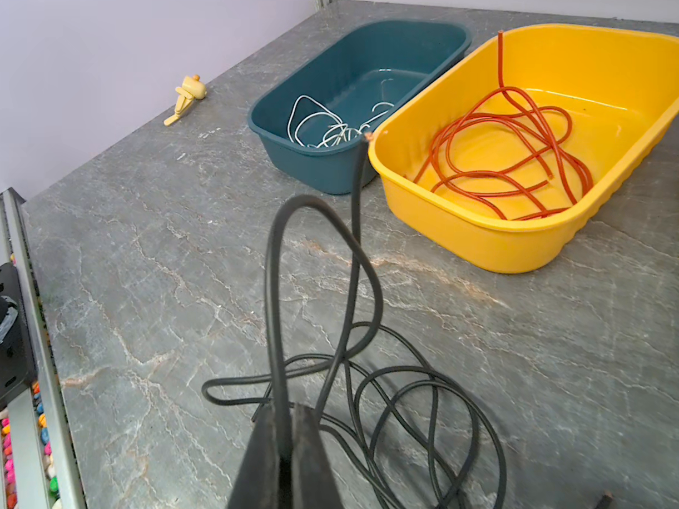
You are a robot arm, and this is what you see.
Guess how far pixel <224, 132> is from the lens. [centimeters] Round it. 52 centimetres
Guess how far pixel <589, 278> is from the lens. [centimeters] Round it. 29 centimetres
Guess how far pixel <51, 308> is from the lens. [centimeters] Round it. 37 centimetres
